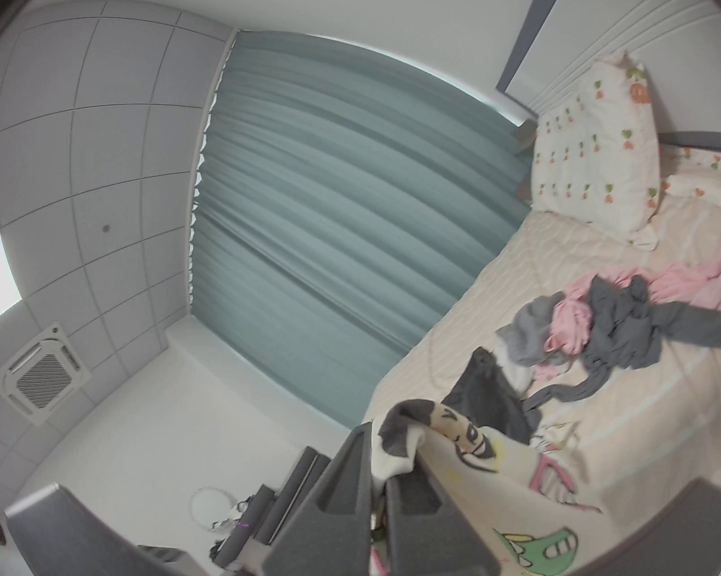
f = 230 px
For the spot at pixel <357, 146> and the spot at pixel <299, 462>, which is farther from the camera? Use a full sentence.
Of the spot at pixel <357, 146> and the spot at pixel <299, 462>, the one farther from the camera is the spot at pixel <299, 462>.
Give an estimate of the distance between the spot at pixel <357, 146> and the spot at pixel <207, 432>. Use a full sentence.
The distance from the spot at pixel <357, 146> to the spot at pixel <207, 432> is 3.28 metres.
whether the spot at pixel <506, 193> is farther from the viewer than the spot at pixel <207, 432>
No.
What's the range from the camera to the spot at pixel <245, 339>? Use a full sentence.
The spot at pixel <245, 339> has a depth from the camera of 2.59 metres.
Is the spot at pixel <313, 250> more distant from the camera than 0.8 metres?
Yes.
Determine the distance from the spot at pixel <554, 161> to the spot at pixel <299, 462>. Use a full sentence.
The segment joining the spot at pixel <554, 161> and the spot at pixel <299, 462> has a length of 3.16 metres.
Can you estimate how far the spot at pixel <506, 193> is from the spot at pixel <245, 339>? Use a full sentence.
The vector from the spot at pixel <245, 339> to the spot at pixel <506, 193> has a length of 2.92 metres.
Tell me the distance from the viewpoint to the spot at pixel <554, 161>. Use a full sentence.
From the viewpoint of this photo, the spot at pixel <554, 161> is 0.57 metres away.
